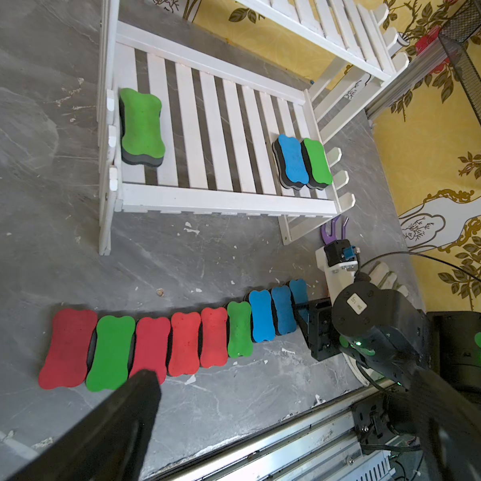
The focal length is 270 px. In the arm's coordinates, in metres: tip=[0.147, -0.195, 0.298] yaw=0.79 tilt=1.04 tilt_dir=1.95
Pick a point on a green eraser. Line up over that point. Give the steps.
Green eraser: pixel (143, 149)
Where the gripper would land: (142, 373)
Gap right in the picture ≈ -0.057 m
Gap up in the picture ≈ 0.180 m
Picture right, in the arm's axes = (cos(yaw), sin(yaw)) = (cos(0.79), sin(0.79)) = (0.704, 0.710)
Picture up, in the arm's axes = (-sin(yaw), cos(yaw)) = (-0.710, 0.704)
Move = gap right · picture right + gap up · picture up = -0.057 · (0.704, 0.710) + 0.180 · (-0.710, 0.704) = (-0.168, 0.086) m
Target = tip + move = (0.147, -0.195) + (-0.168, 0.086) = (-0.021, -0.109) m
Length of the move = √((-0.168)² + 0.086²) = 0.189 m
Lined up already (within 0.02 m)? 0.189 ≥ 0.02, so no
